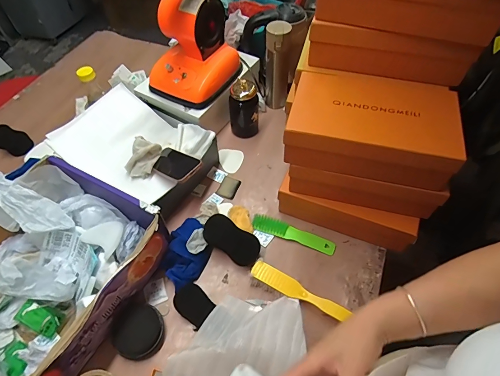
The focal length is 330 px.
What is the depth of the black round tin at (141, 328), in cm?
61.8
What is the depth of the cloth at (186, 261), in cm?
69.8
